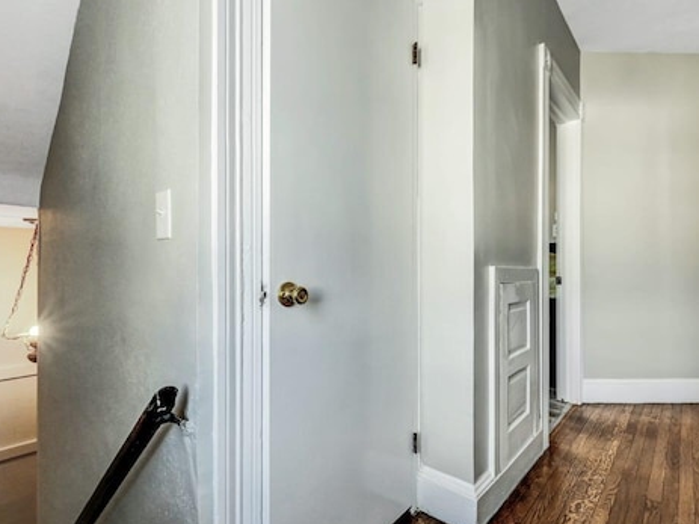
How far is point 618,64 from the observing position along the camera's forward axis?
3.00 meters

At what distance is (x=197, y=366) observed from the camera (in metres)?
1.06

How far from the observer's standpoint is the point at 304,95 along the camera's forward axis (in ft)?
3.92

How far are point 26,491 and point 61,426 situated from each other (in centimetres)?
268

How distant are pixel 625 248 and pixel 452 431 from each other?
2179 mm

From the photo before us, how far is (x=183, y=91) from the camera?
3.63 feet

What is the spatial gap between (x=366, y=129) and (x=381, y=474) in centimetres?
115

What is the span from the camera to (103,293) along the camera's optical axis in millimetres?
1513

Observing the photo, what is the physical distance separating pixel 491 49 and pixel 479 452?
1.51 meters

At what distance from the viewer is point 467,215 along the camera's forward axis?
5.03ft

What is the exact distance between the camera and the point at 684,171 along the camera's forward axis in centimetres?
291

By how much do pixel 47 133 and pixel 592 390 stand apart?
3431 millimetres

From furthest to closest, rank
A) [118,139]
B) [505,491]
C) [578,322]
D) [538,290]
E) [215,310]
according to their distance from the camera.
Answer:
[578,322] > [538,290] > [505,491] > [118,139] > [215,310]

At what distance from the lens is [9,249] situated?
3.78m

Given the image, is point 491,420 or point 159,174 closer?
point 159,174

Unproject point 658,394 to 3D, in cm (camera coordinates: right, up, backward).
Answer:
(210, -90, -288)

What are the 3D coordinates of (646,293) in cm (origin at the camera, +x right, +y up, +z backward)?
(205, -22, -292)

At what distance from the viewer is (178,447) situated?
1103 millimetres

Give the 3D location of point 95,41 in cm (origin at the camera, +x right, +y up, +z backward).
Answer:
(-88, 77, -157)

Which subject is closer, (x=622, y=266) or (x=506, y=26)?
(x=506, y=26)

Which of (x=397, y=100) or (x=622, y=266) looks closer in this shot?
(x=397, y=100)

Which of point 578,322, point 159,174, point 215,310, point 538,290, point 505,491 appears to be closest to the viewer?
point 215,310

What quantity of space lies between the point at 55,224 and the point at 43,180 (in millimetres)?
326
